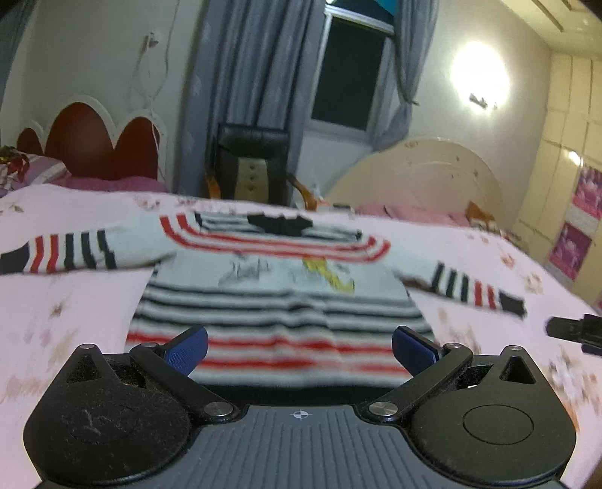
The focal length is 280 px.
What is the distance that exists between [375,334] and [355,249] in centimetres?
26.8

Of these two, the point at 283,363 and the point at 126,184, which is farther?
the point at 126,184

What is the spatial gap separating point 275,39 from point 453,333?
1845mm

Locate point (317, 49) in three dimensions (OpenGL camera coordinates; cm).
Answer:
(10.2, 137.8, -146.2)

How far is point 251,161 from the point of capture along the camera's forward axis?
158.8cm

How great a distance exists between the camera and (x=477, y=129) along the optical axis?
1.948m

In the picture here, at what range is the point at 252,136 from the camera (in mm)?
1532

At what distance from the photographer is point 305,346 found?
1.160 feet

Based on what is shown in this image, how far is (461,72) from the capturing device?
167.2 centimetres

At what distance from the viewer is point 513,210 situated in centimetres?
245.1

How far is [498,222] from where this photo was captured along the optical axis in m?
2.473

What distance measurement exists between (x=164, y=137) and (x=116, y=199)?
123.1 centimetres

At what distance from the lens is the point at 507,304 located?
1.757 ft

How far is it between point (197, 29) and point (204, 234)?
1690 mm

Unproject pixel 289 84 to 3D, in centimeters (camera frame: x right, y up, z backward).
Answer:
(-8.0, 112.2, -155.0)

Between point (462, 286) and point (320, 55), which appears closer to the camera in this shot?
point (462, 286)

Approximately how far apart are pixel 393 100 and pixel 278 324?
6.677 ft

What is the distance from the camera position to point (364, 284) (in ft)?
1.692

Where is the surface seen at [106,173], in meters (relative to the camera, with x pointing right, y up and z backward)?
(-1.353, 0.602, -1.546)

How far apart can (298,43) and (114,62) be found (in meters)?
1.264

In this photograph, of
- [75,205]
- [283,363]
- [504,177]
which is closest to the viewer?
[283,363]

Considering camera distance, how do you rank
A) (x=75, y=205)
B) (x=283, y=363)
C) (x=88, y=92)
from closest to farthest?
(x=283, y=363) → (x=75, y=205) → (x=88, y=92)
